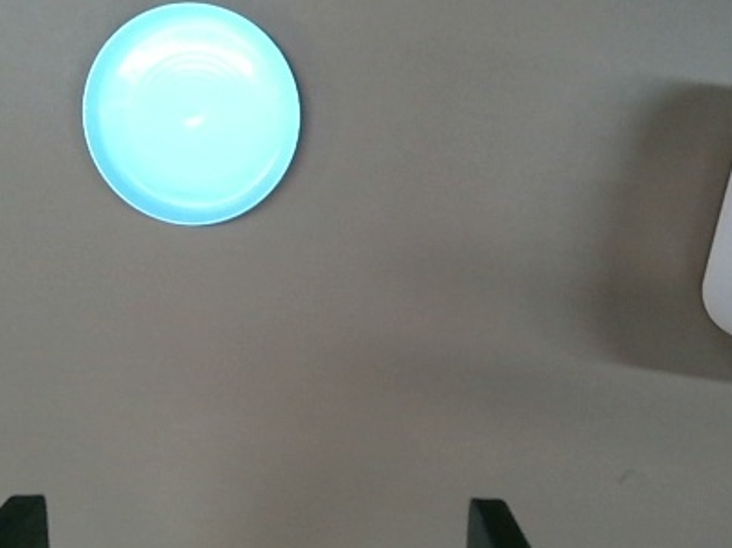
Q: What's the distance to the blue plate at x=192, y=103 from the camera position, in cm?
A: 61.3
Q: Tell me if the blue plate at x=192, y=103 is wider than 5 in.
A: yes
